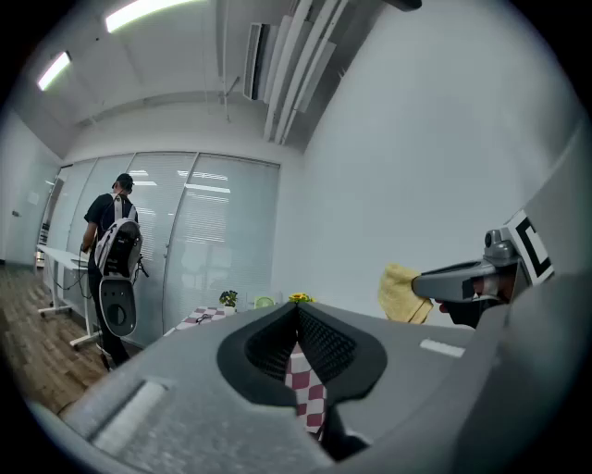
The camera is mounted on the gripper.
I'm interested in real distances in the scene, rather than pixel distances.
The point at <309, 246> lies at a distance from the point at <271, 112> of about 1.59 metres.
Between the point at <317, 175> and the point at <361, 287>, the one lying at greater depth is the point at <317, 175>.
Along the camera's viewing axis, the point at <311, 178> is 1.38 metres out.
